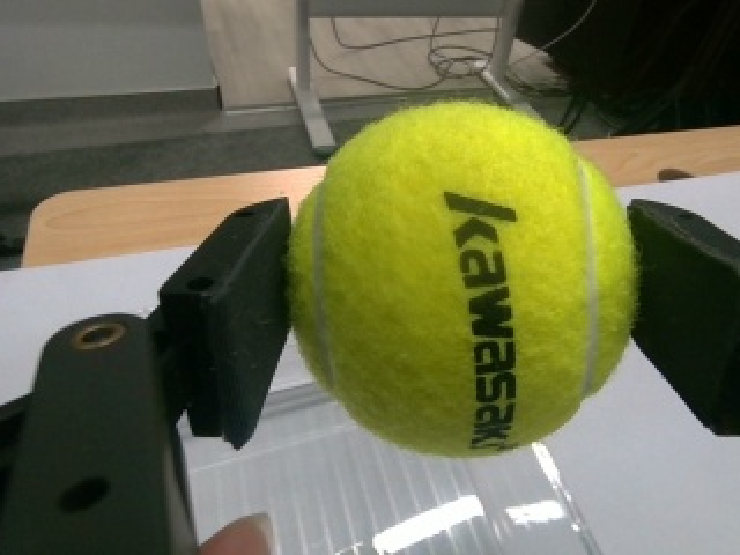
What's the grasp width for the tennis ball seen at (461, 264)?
5.3 cm
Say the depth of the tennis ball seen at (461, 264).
6.3 cm
